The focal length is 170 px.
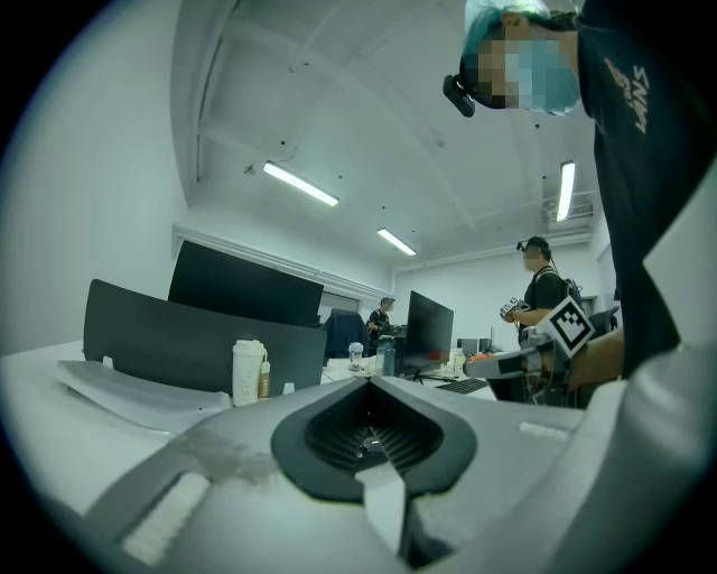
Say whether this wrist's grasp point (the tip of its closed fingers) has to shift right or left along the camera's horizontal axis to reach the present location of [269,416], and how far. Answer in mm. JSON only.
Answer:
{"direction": "left", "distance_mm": 48}

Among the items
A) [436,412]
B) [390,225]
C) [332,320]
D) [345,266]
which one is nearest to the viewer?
[436,412]

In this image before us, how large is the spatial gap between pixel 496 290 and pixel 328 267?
344.3 centimetres

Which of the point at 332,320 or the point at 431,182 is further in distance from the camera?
the point at 431,182

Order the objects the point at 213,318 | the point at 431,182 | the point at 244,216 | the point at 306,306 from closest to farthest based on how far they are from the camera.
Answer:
the point at 213,318 → the point at 306,306 → the point at 431,182 → the point at 244,216

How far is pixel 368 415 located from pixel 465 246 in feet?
13.685

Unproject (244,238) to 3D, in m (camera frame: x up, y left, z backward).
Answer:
(0.916, 2.080, -2.589)

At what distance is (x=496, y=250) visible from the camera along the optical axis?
2.762 meters

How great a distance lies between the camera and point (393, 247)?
4186 millimetres

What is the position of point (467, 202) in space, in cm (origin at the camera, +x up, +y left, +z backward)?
(153.9, -187.2, -249.0)

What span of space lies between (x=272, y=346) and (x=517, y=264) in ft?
12.798

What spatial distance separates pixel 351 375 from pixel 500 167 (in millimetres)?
3198

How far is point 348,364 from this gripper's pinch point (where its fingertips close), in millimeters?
994

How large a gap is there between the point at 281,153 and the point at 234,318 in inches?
110.10

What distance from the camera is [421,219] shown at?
314.7 cm

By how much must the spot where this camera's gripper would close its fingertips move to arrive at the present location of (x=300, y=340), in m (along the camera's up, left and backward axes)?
(-0.122, 0.217, -0.440)

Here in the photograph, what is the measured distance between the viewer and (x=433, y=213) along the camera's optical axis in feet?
9.724

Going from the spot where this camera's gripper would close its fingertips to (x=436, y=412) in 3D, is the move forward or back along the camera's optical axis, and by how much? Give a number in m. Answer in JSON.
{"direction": "back", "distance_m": 0.050}

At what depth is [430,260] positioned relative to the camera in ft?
12.837

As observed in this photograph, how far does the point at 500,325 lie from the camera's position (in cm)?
250.3

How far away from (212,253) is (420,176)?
9.293 ft

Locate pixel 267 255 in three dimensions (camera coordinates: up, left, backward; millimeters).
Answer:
(601, 1640, -2680)

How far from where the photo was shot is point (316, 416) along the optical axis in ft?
0.206

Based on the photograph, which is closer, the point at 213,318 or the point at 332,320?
the point at 213,318

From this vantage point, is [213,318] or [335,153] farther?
[335,153]

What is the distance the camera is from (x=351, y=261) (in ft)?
13.063

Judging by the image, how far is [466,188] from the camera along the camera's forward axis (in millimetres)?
2254
